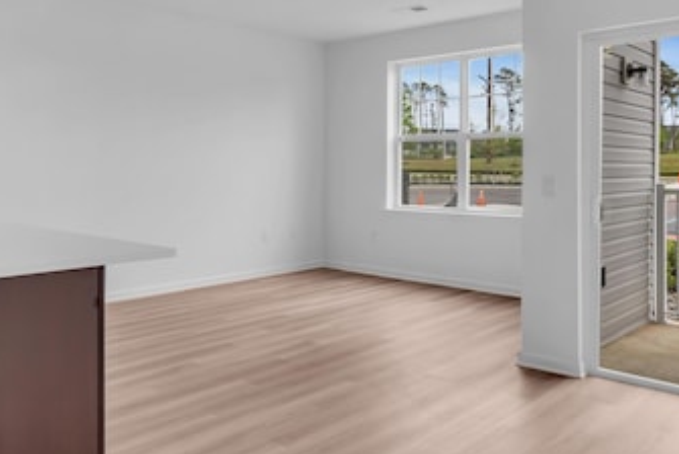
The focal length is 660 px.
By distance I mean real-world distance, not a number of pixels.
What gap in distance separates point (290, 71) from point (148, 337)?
12.1 feet

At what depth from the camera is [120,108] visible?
6.02 m

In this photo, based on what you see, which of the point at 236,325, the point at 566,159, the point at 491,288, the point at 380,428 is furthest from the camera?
the point at 491,288

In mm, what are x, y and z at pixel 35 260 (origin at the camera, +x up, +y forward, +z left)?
(-99, 2177, 961)

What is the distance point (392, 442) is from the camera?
303 centimetres

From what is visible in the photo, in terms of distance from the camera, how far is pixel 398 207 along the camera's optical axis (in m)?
7.31

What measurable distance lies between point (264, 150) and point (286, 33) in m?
1.34

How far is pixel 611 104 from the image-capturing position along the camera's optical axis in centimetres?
389

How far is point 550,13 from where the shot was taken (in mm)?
3762

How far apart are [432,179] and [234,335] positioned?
121 inches

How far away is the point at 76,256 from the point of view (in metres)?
2.27

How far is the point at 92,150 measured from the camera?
5876mm

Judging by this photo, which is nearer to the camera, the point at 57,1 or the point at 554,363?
the point at 554,363

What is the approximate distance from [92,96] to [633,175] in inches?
176

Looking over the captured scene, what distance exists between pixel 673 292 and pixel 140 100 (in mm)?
4776

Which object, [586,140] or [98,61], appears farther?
[98,61]

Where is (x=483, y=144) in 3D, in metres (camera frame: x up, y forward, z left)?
(0.84, 6.58, -1.47)

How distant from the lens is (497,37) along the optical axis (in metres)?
6.17

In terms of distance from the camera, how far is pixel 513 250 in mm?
6203

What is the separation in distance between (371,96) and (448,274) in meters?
2.18

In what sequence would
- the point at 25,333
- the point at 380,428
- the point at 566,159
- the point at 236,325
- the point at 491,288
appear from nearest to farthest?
the point at 25,333 → the point at 380,428 → the point at 566,159 → the point at 236,325 → the point at 491,288

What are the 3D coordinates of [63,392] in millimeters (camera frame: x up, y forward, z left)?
(-561, 2396, 944)

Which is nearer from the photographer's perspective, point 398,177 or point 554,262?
point 554,262
